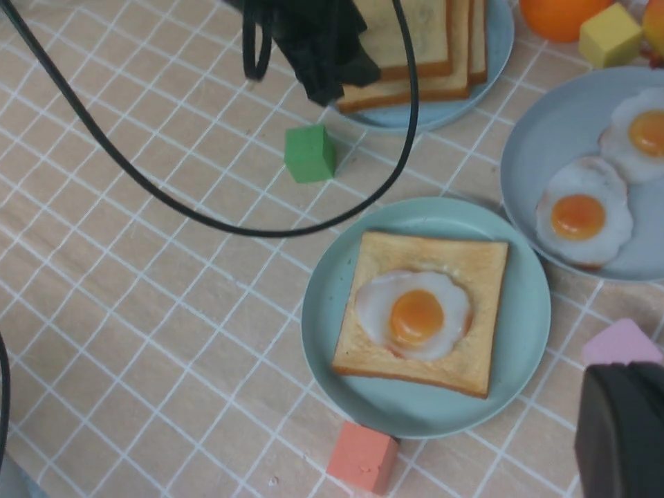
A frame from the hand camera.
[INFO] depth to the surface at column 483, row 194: 20.1 in
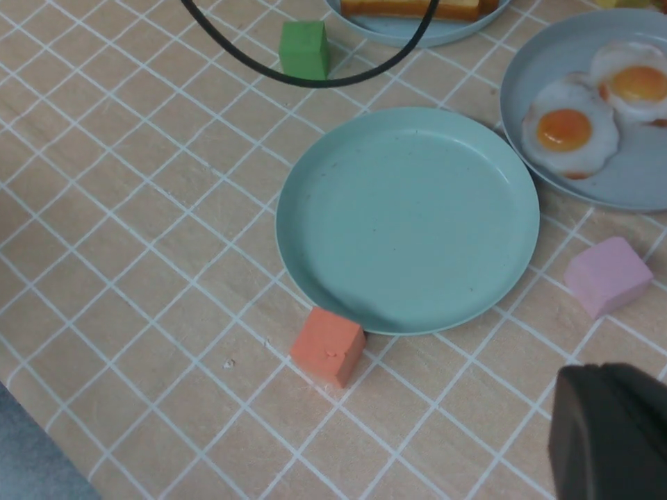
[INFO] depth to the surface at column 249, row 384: 16.8 in
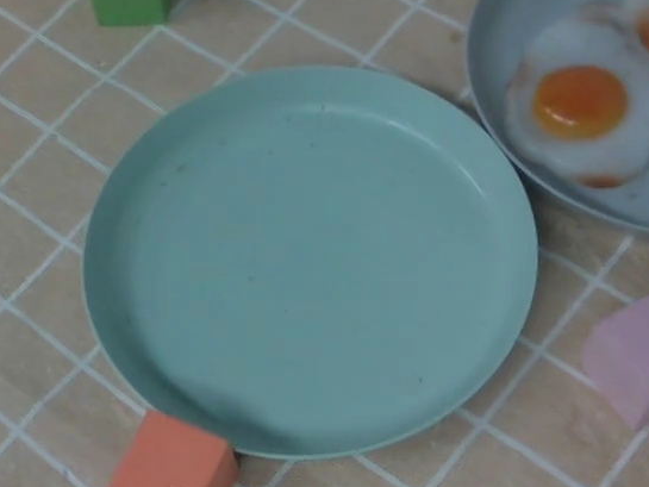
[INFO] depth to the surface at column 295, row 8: 21.5 in
